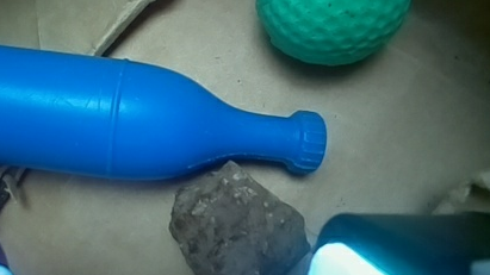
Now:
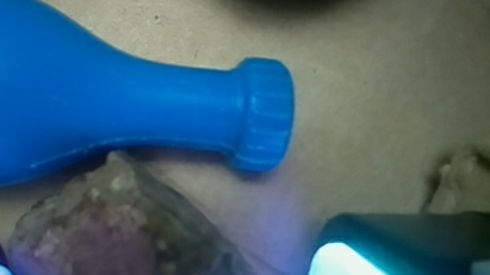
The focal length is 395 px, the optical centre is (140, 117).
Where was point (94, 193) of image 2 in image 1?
[225, 181]
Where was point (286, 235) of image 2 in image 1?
[319, 212]
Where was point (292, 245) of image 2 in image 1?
[322, 219]
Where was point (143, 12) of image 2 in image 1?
[231, 77]
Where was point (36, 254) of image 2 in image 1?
[192, 213]
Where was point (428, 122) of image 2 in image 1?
[402, 148]
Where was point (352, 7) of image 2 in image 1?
[358, 79]
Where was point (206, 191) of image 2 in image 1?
[271, 186]
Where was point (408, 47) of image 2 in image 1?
[391, 103]
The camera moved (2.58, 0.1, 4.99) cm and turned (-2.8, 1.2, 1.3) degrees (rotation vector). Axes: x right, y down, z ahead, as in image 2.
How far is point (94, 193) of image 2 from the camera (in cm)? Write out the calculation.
Match in image 1: (225, 181)
Lens distortion: small
With the camera's turn undone = (225, 181) rotated by (2.8, -1.2, -1.3) degrees = (217, 159)
Shift in x = 217 − 94 = 123 px
Pixels from centre = 217 − 140 = 77 px
Depth = (focal length × move right − pixels from centre × move ahead) ÷ shift = (395 × 2.58 − 77 × 4.99) ÷ 123 = (1019.1 − 384.23) ÷ 123 = 634.87 ÷ 123 = 5.2 cm
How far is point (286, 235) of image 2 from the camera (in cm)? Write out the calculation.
Match in image 1: (319, 212)
Lens distortion: small
With the camera's turn undone = (319, 212) rotated by (2.8, -1.2, -1.3) degrees = (309, 187)
Shift in y = 187 − 235 = -48 px
Pixels from centre = 187 − 117 = 70 px
Depth = (focal length × move down − pixels from centre × move ahead) ÷ shift = (395 × 0.1 − 70 × 4.99) ÷ (-48) = (39.5 − 349.3) ÷ (-48) = -309.8 ÷ (-48) = 6.5 cm
